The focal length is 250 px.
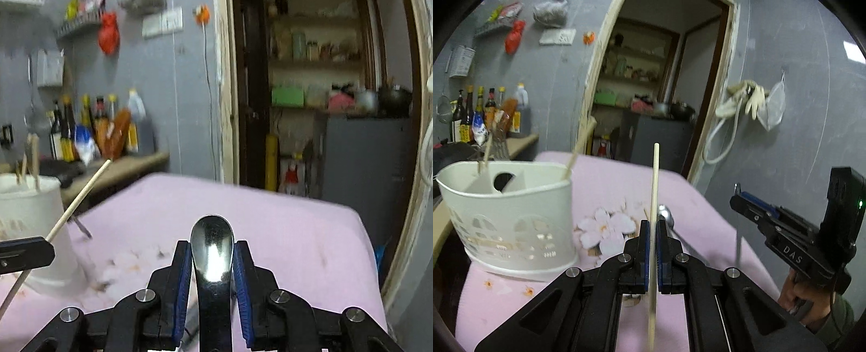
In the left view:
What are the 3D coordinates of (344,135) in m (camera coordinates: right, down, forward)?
(0.571, -0.186, 1.011)

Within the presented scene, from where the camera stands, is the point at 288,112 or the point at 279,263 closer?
the point at 279,263

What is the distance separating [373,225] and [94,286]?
1254 mm

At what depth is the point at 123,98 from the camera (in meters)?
0.946

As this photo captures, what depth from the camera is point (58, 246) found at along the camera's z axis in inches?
8.70

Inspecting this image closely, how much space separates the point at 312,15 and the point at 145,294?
215.6cm

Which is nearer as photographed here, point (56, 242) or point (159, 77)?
point (56, 242)

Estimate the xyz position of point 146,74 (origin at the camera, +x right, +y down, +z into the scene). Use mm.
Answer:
(-262, -387, 880)

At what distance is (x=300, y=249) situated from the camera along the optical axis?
313 millimetres

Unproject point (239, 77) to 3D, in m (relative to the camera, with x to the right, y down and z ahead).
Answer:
(0.083, -0.351, 0.850)

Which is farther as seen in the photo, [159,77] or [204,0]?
[159,77]

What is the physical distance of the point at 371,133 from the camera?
0.971 metres

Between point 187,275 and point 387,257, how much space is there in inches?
45.10

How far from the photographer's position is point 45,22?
78.0 centimetres

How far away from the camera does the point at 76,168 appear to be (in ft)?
2.289

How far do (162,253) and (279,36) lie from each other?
2.012 m

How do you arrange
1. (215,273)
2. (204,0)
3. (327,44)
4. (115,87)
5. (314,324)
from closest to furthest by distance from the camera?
(314,324)
(215,273)
(204,0)
(115,87)
(327,44)

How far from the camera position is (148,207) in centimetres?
44.9

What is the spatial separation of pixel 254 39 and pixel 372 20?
97.2cm

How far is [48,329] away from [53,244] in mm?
205

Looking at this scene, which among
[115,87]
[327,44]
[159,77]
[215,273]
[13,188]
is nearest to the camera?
[215,273]

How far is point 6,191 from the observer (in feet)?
0.861

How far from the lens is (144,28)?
0.817 m
